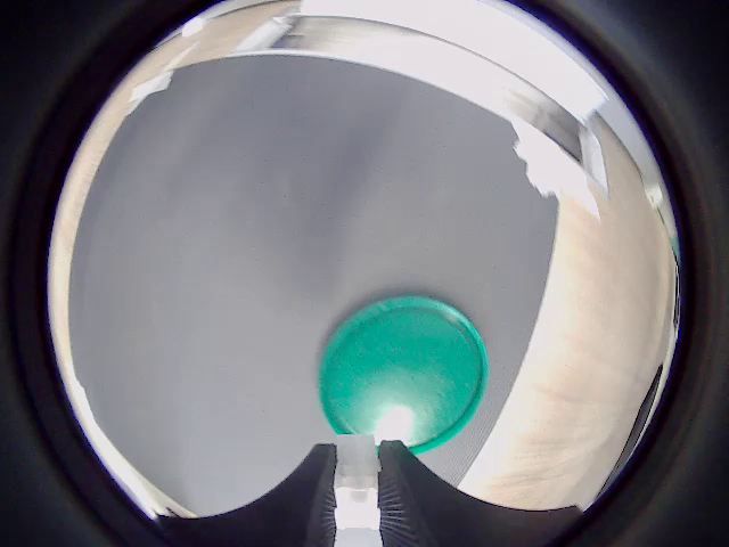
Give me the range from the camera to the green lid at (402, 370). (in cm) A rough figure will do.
15 centimeters
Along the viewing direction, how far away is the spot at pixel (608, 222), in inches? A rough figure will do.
7 inches
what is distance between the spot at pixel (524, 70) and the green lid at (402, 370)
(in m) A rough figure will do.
0.28 meters
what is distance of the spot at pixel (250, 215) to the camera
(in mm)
149 millimeters
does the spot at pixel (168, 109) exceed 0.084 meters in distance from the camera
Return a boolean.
true
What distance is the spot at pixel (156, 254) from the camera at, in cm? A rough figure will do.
14 centimeters
